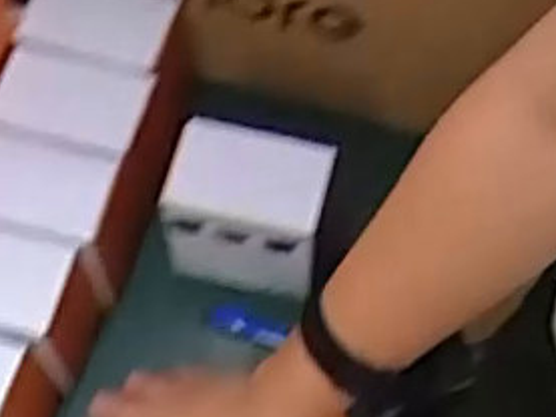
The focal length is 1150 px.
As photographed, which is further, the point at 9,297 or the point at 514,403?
the point at 514,403

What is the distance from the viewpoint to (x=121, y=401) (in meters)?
0.719

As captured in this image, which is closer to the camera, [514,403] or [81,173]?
[81,173]

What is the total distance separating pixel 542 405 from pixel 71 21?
481 mm

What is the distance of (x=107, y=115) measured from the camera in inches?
29.42

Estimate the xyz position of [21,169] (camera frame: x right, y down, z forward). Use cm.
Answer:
(-16.1, -2.5, 72.2)

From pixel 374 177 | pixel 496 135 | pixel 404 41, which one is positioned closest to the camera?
pixel 496 135

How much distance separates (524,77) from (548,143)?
32mm

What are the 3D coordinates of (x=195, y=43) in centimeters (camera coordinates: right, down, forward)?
(-5.4, -10.9, 75.7)

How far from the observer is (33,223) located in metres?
0.711

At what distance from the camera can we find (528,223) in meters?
0.546

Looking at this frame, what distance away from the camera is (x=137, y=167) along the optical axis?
76.6cm

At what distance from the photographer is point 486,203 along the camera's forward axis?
1.823 ft

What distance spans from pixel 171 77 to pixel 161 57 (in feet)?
0.048

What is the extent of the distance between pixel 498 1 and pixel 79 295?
31.9 cm

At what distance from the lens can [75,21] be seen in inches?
30.00

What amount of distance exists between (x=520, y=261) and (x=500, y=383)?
14.87 inches

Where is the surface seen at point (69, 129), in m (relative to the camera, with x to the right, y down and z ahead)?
(-0.133, -0.051, 0.737)

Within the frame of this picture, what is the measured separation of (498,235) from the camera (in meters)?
0.559

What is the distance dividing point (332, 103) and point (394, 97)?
0.045m

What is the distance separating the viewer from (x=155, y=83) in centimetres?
74.8

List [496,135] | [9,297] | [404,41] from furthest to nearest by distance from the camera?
[404,41], [9,297], [496,135]

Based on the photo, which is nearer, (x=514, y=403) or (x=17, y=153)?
(x=17, y=153)
